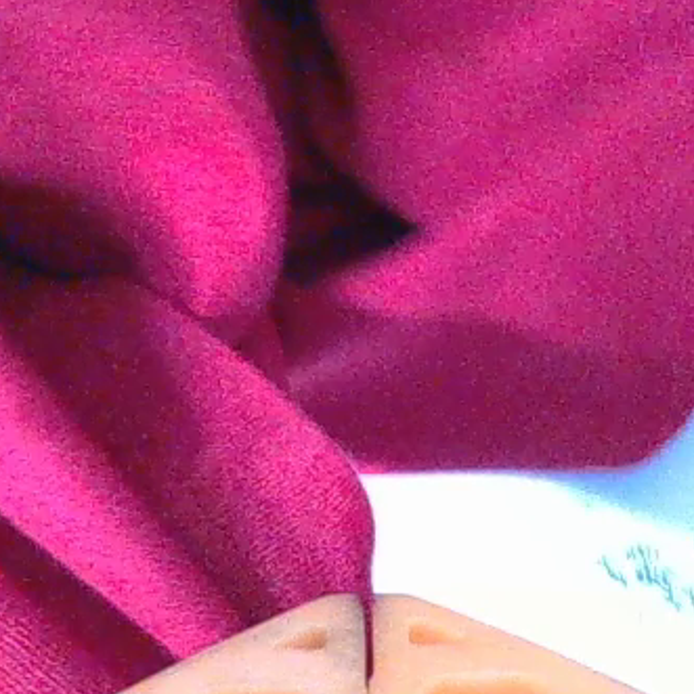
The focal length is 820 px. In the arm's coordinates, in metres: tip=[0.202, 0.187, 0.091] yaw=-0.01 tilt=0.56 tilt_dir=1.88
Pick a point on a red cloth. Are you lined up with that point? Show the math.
Red cloth: at (529, 9)
Where the gripper would land: (434, 529)
Error right in the image ~ 0.022 m
Error up in the image ~ 0.094 m
Image right, in the arm's axes = (cos(yaw), sin(yaw)) = (cos(-0.01), sin(-0.01)) = (1.000, -0.010)
Image up, in the arm's axes = (-sin(yaw), cos(yaw)) = (0.010, 1.000)
Move = error right * image right + error up * image up = 0.022 * (1.000, -0.010) + 0.094 * (0.010, 1.000) = (0.023, 0.094) m
New position = tip + move = (0.202, 0.187) + (0.023, 0.094) = (0.225, 0.281) m
Length of the move = sqrt(0.023**2 + 0.094**2) = 0.097 m
Lined up (within 0.02 m)? 0.097 >= 0.02, so no
